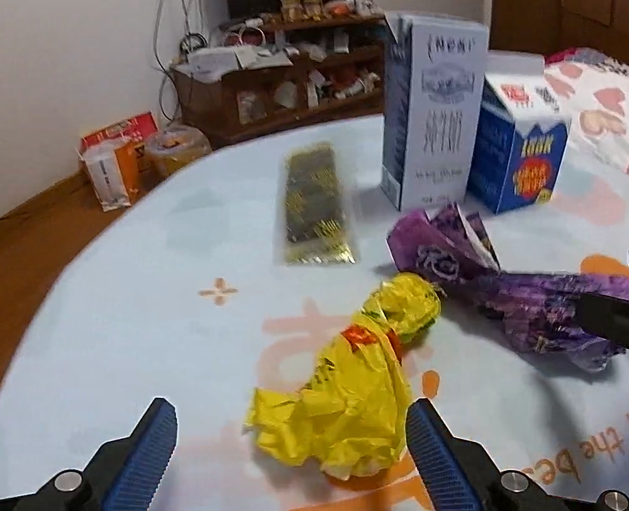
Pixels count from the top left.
Between the crumpled purple wrapper near [509, 290] and the crumpled yellow wrapper near [345, 390], what's closest to the camera?
the crumpled yellow wrapper

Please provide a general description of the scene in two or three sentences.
A pale table with a printed surface holds crumpled wrappers, cartons and a flat clear packet with dark contents. The dark jaws of a gripper, with ridged blue inner pads, reach in from the lower edge. Behind the table there are a cluttered wooden shelf, a white wall and a brown floor.

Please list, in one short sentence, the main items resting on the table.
The table holds a yellow wrapper, a purple wrapper, a flat clear packet with dark contents, a tall pale carton and a blue and white carton.

Taking 200 mm as the threshold, is the surface at [419, 413] beyond it from the camera?
no

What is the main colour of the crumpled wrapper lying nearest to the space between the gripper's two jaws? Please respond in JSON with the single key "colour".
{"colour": "yellow"}

